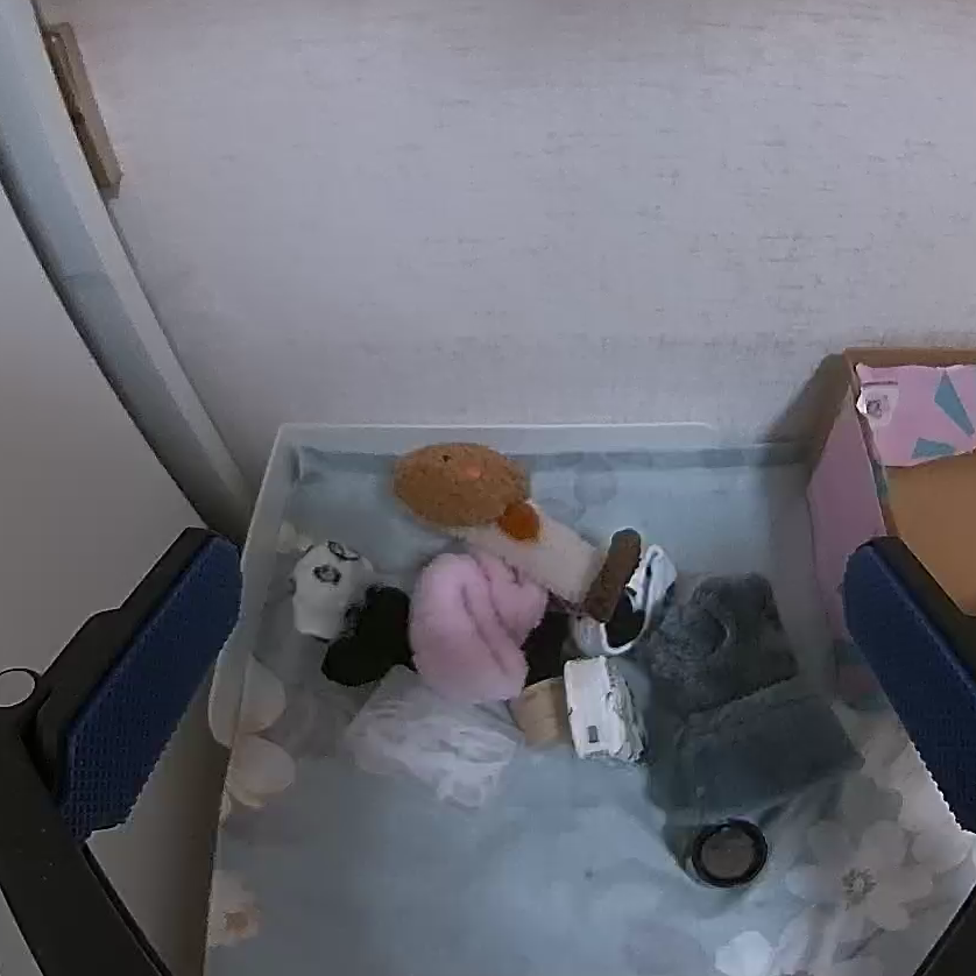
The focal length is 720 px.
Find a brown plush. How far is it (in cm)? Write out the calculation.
Pixel: (457, 486)
Opposite edges: (395, 494), (526, 475)
Size in the image = sqrt((526 - 395)^2 + (494 - 475)^2) = 132 px
True size ≈ 7.4 cm
Distance from the camera = focal length * true size / size in the image = 720 * 7.4 / 132 = 40.4 cm
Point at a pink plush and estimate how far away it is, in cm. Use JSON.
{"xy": [475, 612], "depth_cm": 35.4}
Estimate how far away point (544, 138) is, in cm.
30.1
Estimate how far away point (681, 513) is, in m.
0.43
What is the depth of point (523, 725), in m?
0.34
